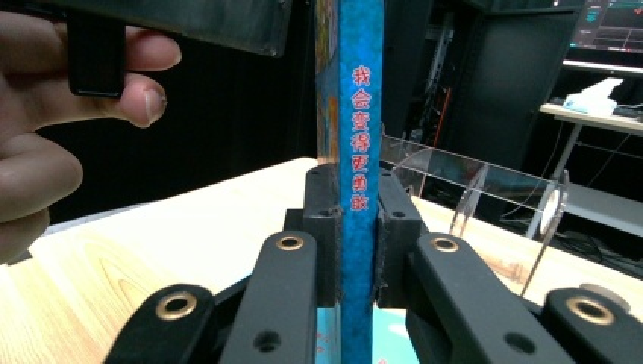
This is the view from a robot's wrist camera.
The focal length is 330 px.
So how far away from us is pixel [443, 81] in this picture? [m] 1.952 m
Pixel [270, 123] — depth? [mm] 1488 mm
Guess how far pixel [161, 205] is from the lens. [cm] 49.1 cm
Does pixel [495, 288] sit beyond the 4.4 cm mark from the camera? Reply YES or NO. YES
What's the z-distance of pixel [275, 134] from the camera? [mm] 1536 mm
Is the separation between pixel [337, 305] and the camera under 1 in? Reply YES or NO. NO
